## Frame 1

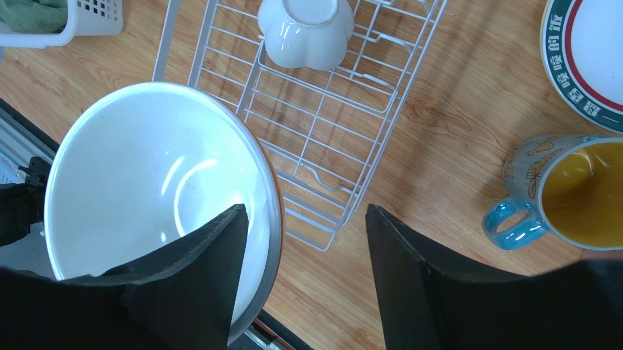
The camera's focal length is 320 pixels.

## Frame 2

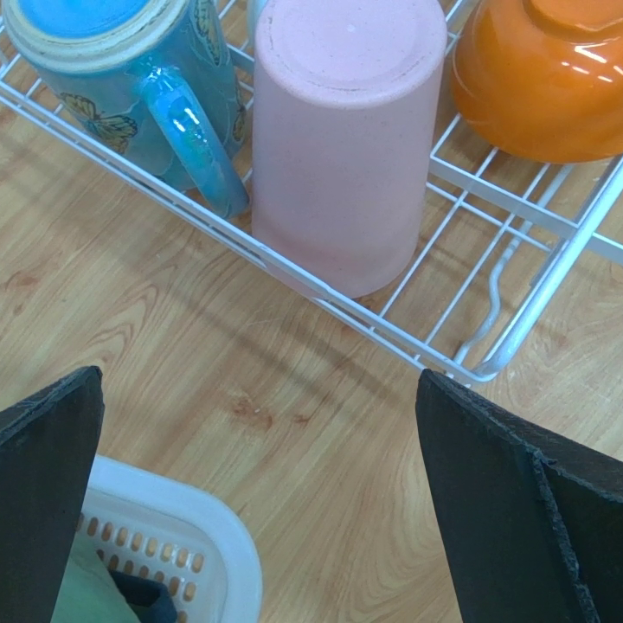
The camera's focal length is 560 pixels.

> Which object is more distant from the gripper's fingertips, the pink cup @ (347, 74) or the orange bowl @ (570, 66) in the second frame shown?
the orange bowl
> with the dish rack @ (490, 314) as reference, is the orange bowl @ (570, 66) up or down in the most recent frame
up
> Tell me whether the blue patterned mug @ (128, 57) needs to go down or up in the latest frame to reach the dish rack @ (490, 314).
down
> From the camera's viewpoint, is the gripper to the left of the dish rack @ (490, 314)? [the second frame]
yes
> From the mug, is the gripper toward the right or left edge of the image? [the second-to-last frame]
left
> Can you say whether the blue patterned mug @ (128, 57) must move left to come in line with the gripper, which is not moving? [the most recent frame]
no
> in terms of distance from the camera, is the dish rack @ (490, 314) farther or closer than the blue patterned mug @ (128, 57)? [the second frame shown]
farther
